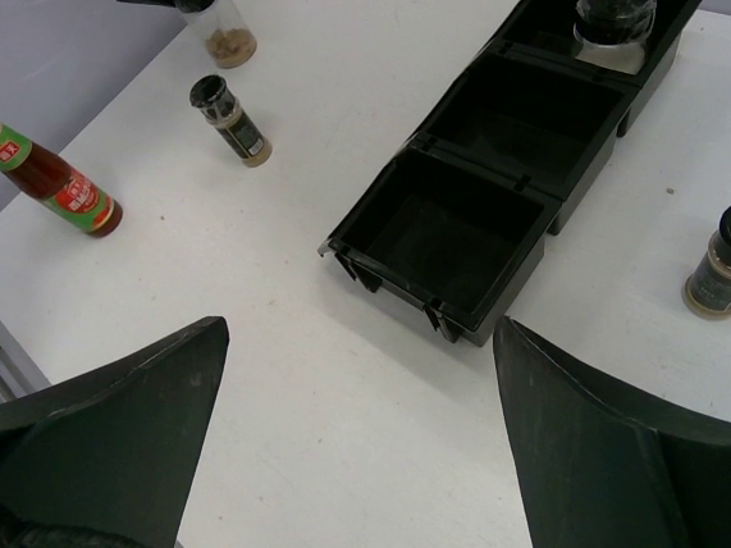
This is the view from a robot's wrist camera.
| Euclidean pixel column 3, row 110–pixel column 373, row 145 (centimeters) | 50.9 |
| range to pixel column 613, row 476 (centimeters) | 7.3 |
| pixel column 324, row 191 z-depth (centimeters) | 53.8 |
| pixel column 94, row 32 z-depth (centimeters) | 70.8 |
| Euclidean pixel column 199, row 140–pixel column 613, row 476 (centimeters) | 64.8 |
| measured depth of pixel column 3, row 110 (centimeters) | 67.1 |
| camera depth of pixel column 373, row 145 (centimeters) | 54.7 |
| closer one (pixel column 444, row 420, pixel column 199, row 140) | pixel column 444, row 420 |
